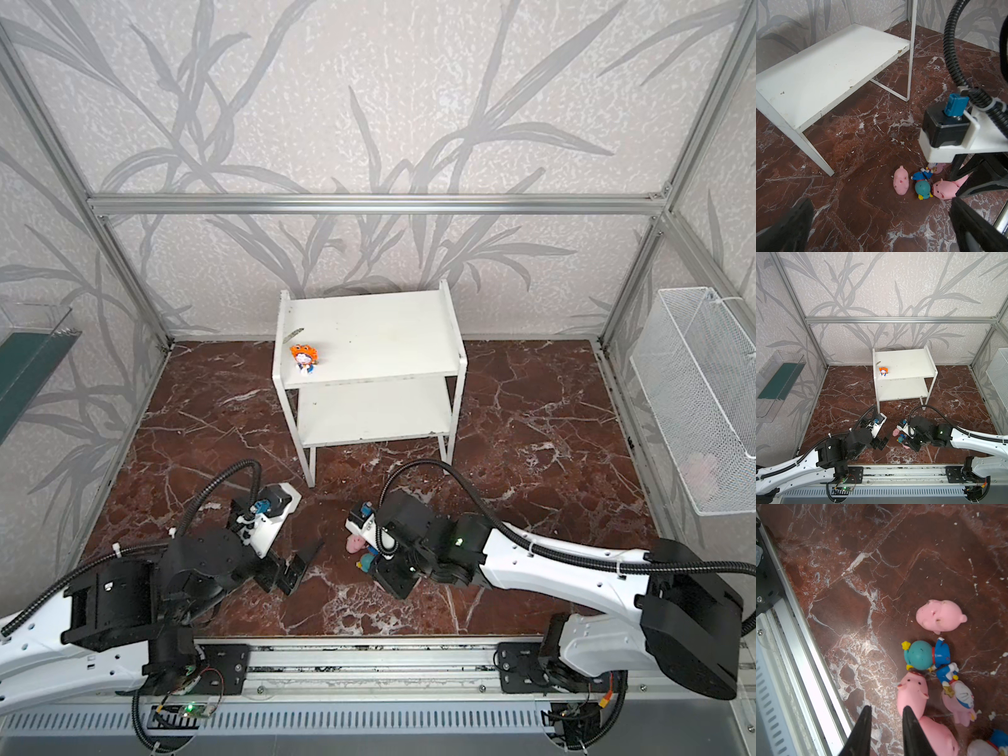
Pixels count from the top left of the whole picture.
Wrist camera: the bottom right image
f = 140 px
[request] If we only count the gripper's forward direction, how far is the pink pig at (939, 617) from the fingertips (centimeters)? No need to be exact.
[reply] Something like 7cm.
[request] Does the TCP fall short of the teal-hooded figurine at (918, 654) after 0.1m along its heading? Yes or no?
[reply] no
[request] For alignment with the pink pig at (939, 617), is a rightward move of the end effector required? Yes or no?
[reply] yes
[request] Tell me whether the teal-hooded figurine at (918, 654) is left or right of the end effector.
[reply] Right, as far as I can tell.
